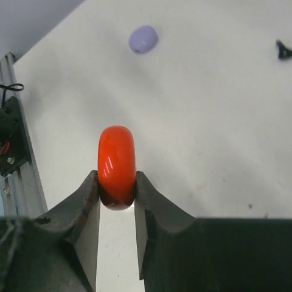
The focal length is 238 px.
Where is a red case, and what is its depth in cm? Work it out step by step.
Pixel: (117, 161)
Endpoints: (116, 126), (116, 210)
Size in pixels = 210 - 126 = 84 px
Actual size ≈ 4.7 cm
Distance = focal length × actual size / size in pixels = 238 × 4.7 / 84 = 13.3 cm
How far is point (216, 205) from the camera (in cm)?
25.0
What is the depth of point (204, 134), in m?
0.289
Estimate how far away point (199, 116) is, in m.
0.302
